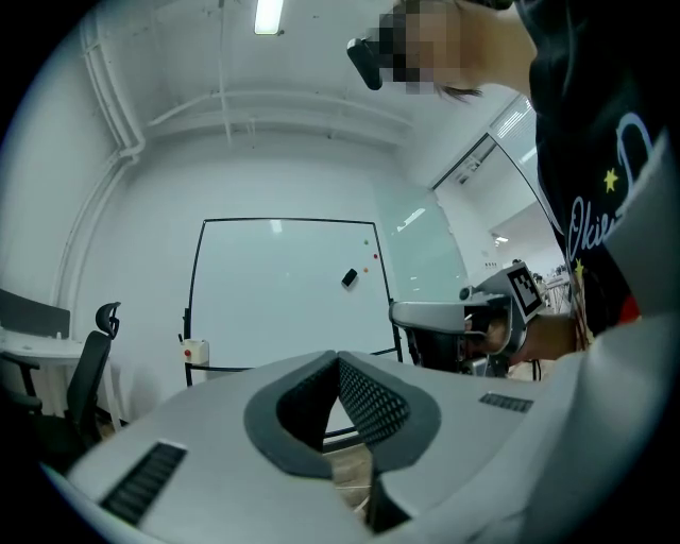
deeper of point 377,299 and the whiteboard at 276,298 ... Point 377,299.
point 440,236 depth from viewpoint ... 138 cm.
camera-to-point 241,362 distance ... 67 cm.
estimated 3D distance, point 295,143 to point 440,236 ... 200 cm.
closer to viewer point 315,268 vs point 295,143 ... Point 315,268.
